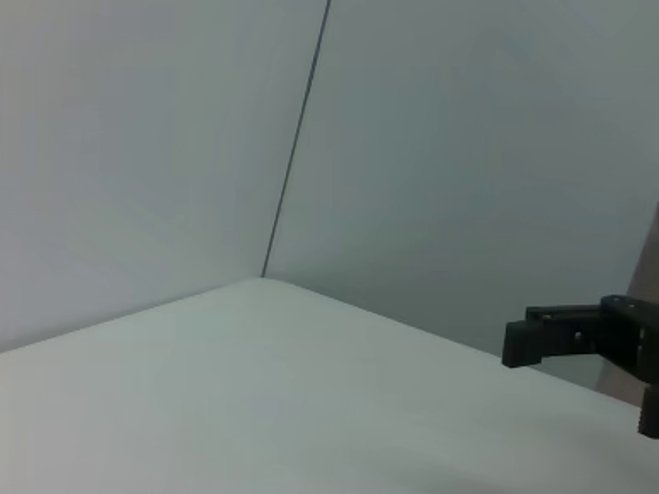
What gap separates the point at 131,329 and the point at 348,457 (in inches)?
7.95

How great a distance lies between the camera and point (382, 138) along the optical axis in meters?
0.904

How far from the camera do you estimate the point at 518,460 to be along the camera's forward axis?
26.02 inches

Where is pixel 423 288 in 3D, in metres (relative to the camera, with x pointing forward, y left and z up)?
(0.937, -0.084, -0.038)

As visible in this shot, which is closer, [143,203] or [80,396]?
[80,396]

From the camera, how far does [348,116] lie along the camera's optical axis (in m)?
0.900

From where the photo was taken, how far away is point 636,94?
891 mm

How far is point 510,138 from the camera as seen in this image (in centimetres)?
90.1

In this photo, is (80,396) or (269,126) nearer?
(80,396)

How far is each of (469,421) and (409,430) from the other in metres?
0.057

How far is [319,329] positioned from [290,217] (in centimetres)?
13.9

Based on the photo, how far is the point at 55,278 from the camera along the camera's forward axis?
0.654 m

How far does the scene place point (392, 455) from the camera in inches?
24.43

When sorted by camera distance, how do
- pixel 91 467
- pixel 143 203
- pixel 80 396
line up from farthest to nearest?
pixel 143 203 → pixel 80 396 → pixel 91 467

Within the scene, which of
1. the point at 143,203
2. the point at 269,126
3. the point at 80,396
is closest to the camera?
the point at 80,396

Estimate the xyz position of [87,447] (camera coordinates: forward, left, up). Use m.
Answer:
(0.537, 0.127, -0.105)

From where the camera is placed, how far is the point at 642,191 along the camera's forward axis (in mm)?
914

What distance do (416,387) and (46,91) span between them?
0.334 metres

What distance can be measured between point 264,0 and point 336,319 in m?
0.263

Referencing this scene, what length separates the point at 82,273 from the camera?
0.677m

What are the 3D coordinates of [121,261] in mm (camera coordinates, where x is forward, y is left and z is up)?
(715, 145, -10)

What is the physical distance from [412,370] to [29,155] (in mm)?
334

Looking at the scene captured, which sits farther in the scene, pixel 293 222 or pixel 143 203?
pixel 293 222
